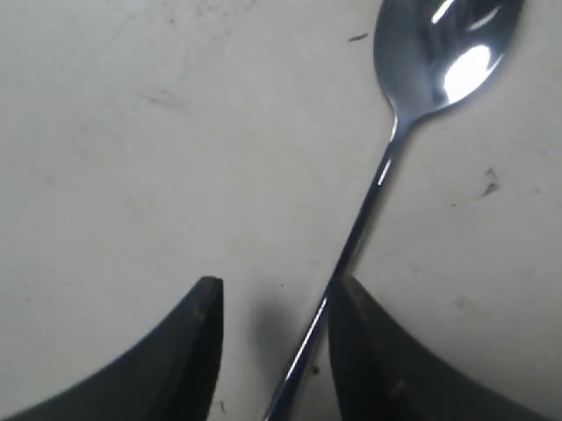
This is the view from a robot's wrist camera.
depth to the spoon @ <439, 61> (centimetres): 11.7
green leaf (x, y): No green leaf in this image.
